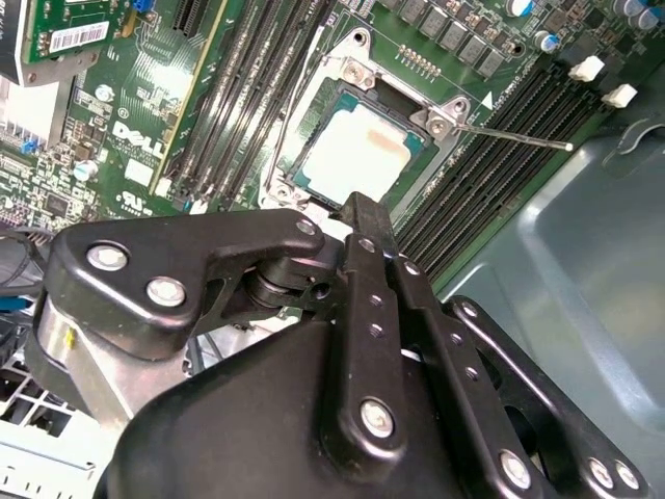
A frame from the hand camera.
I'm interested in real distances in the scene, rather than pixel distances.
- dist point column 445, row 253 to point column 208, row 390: 19.5 cm
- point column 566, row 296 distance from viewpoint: 17.2 cm
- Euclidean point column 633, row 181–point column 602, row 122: 3.8 cm
